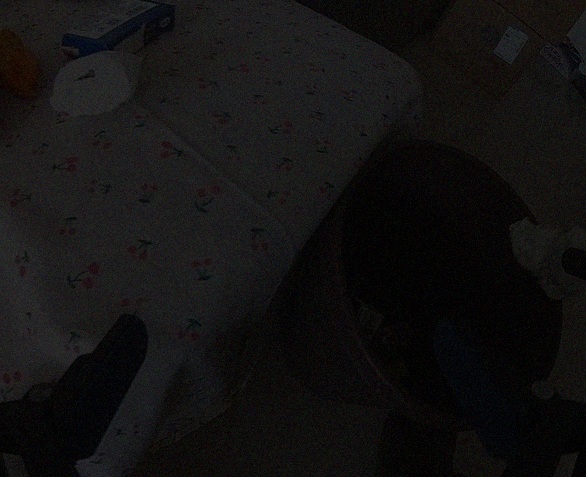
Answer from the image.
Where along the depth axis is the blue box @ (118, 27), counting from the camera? 21.2 cm.
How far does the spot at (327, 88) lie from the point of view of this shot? 26.1 cm.
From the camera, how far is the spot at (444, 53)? 98.9 cm.
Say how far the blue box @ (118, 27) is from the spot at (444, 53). 112.9 cm.
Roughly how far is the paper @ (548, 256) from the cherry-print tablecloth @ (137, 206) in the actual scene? 29.3 cm.
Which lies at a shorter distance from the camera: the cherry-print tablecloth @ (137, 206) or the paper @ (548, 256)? The cherry-print tablecloth.
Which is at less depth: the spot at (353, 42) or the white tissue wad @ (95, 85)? The white tissue wad @ (95, 85).
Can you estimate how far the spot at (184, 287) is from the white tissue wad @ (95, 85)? 13.3 cm.
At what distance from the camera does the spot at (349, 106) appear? 25.4 cm.
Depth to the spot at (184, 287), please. 15.7 cm.
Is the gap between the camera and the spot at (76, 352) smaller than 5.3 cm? No.
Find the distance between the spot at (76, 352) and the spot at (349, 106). 24.6 cm.
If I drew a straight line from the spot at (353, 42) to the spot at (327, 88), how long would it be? 10.8 cm.
